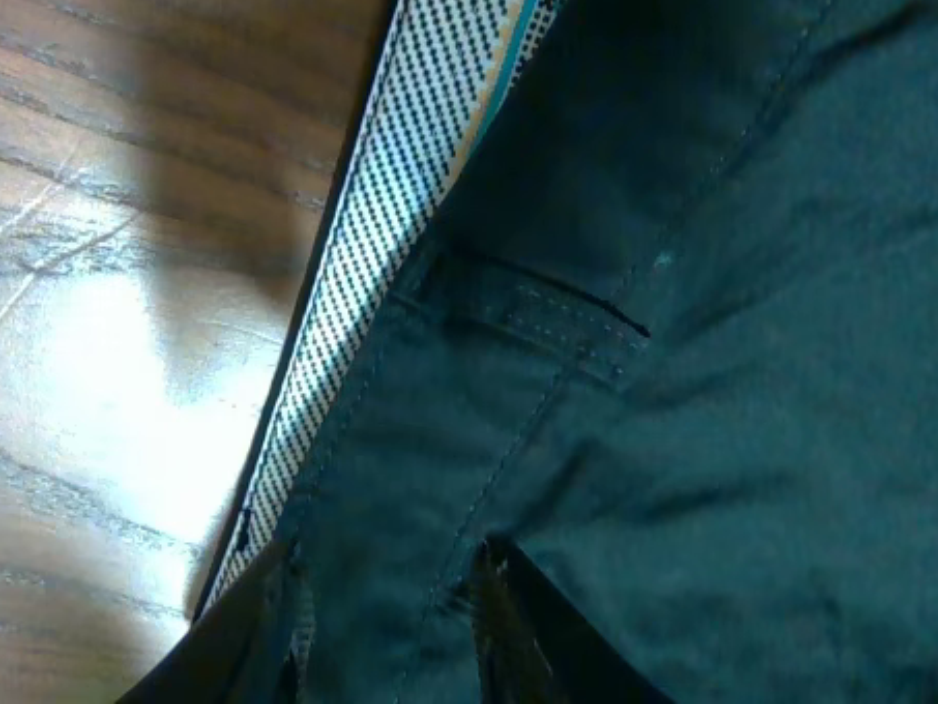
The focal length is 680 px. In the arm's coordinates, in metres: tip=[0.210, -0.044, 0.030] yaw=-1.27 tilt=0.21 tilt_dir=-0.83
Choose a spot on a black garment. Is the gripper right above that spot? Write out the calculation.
Black garment: pixel (698, 384)
Where the gripper would land: (348, 424)
Gap right in the image ≈ 0.075 m
Gap up in the image ≈ 0.004 m
Image right, in the arm's axes = (cos(yaw), sin(yaw)) = (cos(-1.27), sin(-1.27)) = (0.296, -0.955)
Image up, in the arm's axes = (-sin(yaw), cos(yaw)) = (0.955, 0.296)
Move = gap right × image right + gap up × image up = 0.075 × (0.296, -0.955) + 0.004 × (0.955, 0.296) = (0.026, -0.070) m
New position = tip + move = (0.210, -0.044) + (0.026, -0.070) = (0.236, -0.114) m
Distance to move = √(0.026² + (-0.070)²) = 0.075 m
Lined up (within 0.02 m)? 0.075 ≥ 0.02, so no
